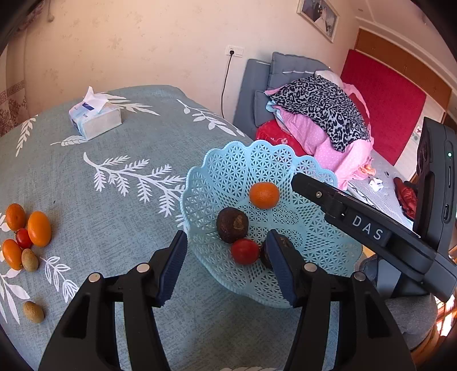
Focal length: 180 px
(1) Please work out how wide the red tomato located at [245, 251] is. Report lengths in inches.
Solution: 1.1 in
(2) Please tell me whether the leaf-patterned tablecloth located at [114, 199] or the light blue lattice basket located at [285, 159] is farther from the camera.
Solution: the light blue lattice basket
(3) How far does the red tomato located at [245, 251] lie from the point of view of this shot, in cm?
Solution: 16.0 cm
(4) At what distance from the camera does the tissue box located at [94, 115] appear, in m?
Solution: 0.241 m
